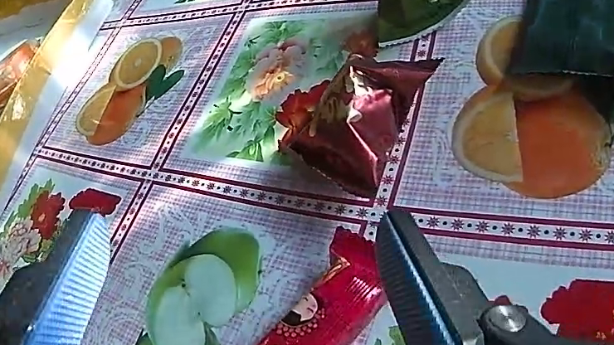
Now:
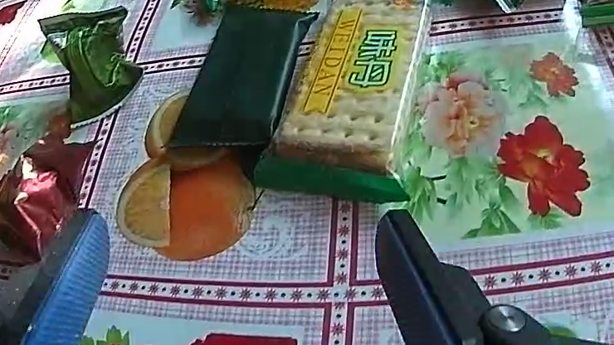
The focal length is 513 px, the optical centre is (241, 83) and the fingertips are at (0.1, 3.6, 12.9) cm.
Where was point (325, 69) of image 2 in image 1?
out of view
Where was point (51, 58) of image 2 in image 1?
out of view
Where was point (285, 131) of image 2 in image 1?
out of view
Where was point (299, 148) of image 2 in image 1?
out of view
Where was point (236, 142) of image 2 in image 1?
[589, 72]
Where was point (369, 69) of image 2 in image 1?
out of view
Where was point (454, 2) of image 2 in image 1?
out of view
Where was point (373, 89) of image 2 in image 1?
out of view
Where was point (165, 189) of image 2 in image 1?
[510, 120]
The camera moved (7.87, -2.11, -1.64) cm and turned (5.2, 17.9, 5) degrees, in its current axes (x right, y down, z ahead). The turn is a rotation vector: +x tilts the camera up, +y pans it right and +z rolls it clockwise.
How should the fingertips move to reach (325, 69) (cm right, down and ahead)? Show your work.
In image 1: out of view, so can't triangulate
Depth by eye ≈ 20.5 cm
Right of the camera = (x - centre x) × depth / focal length = (325 - 241) × 20.5 / 513 = 3.4 cm
Down from the camera = (y - centre y) × depth / focal length = (69 - 83) × 20.5 / 513 = -0.6 cm
Offset = (right, down, depth) - fingertips = (3.4, -0.6, 20.5) - (0.1, 3.6, 12.9) = (3.3, -4.2, 7.6) cm
Between the fingers? no
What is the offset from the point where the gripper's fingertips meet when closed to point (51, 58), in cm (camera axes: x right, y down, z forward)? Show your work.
In image 1: out of view, so can't triangulate
Depth by eye ≈ 31.4 cm
Right of the camera ≈ -12.3 cm
Down from the camera ≈ -1.6 cm
Offset = (right, down, depth) - fingertips = (-12.3, -1.6, 31.4) - (0.1, 3.6, 12.9) = (-12.4, -5.2, 18.5) cm
Between the fingers? no
